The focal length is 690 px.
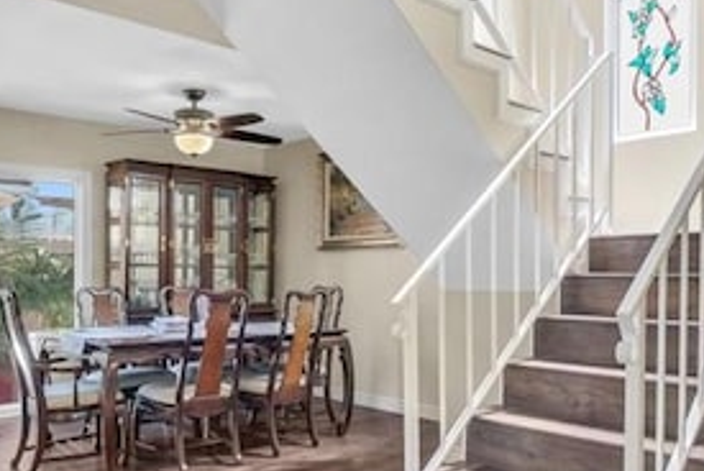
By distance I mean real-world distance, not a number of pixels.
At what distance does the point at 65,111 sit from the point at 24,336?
2325 millimetres

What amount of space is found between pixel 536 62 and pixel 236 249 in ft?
11.5

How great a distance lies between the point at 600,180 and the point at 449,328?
1307 millimetres

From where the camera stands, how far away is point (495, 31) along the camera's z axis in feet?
9.89

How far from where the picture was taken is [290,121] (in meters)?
5.67

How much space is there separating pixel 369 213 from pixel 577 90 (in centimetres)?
279

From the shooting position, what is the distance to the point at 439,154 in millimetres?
3216

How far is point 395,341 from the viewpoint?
5578mm

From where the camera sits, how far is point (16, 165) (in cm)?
533

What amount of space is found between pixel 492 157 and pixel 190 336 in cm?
191

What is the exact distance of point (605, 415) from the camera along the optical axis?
2.52m

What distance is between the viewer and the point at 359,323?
5.86 meters

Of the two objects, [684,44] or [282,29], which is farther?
[684,44]

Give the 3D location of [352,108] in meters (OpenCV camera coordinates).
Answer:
(0.00, -0.58, 3.23)

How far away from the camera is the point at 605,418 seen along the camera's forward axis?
2.52m

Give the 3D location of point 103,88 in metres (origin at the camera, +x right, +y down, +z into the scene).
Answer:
(-1.71, -1.00, 4.74)

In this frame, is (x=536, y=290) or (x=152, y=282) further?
(x=152, y=282)

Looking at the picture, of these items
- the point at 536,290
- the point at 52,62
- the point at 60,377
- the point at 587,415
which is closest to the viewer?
the point at 587,415

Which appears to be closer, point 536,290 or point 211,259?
point 536,290

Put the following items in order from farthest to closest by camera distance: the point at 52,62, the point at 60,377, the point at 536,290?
the point at 60,377, the point at 52,62, the point at 536,290

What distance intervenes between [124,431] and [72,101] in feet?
8.02

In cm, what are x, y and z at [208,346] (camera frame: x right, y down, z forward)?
(-83, 65, 393)

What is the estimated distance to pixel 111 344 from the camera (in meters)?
3.79
